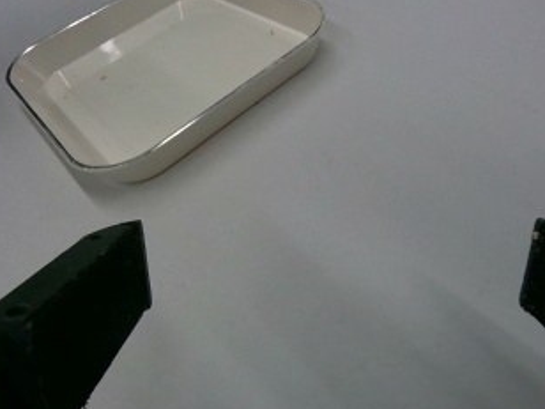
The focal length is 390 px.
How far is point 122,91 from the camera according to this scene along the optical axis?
0.226 metres

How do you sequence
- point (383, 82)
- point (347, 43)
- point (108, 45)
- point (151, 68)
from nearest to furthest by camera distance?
1. point (383, 82)
2. point (347, 43)
3. point (151, 68)
4. point (108, 45)

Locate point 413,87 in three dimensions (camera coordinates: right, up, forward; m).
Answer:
(0.068, 0.057, 0.181)

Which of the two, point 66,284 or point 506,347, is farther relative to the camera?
point 506,347

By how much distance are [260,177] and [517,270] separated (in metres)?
0.103

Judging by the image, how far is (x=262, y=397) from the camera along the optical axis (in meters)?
0.116

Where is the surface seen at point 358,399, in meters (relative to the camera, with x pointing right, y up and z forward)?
(0.025, -0.057, 0.110)

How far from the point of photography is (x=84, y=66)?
0.831ft

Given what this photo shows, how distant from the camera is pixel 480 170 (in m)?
0.146

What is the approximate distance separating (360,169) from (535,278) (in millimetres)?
88

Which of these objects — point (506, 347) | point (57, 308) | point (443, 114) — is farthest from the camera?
point (443, 114)

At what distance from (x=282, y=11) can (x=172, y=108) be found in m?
0.089

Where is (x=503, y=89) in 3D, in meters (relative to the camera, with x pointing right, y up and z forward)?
(0.106, 0.053, 0.168)

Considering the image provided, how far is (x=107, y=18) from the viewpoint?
0.263 m

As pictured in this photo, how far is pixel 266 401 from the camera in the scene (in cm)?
11.5

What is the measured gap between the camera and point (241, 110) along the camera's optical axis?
7.45 inches

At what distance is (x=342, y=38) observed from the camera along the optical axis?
21.7 cm

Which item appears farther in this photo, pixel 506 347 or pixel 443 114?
pixel 443 114

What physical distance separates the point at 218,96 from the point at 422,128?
0.105 metres

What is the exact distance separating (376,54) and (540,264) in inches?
6.14

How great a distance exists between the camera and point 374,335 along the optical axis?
11.9cm

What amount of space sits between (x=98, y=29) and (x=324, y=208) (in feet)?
0.693

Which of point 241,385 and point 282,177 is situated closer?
point 241,385
